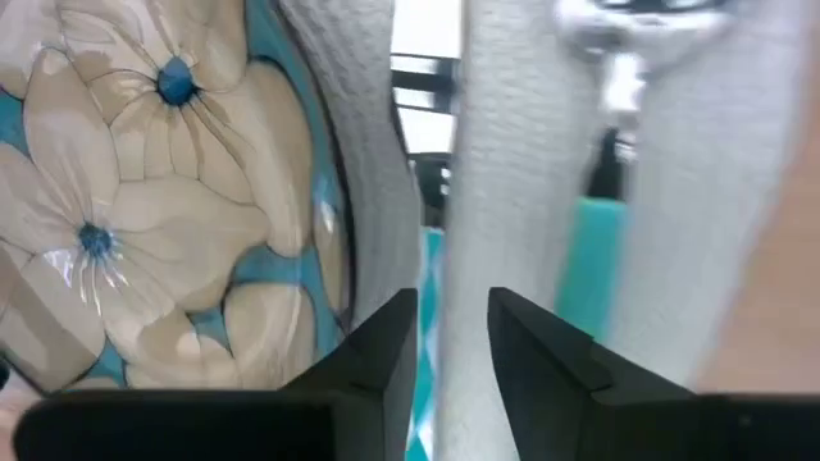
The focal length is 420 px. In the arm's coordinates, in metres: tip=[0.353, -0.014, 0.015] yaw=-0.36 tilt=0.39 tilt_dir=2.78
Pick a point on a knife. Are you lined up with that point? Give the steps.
Knife: at (429, 325)
Going straight down, the gripper lands at: (467, 279)
Error right in the picture: about -0.011 m
Error up in the picture: about -0.017 m
Picture right, in the arm's axes = (cos(yaw), sin(yaw)) = (cos(-0.36), sin(-0.36)) = (0.936, -0.352)
Picture up, in the arm's axes = (-sin(yaw), cos(yaw)) = (0.352, 0.936)
Move = error right * picture right + error up * picture up = -0.011 * (0.936, -0.352) + (-0.017) * (0.352, 0.936) = (-0.016, -0.012) m
Target = tip + move = (0.353, -0.014) + (-0.016, -0.012) = (0.337, -0.026) m
Length of the move = sqrt((-0.016)^2 + (-0.012)^2) = 0.02000 m
Lined up (within 0.02 m)? 0.02000 >= 0.02, so no
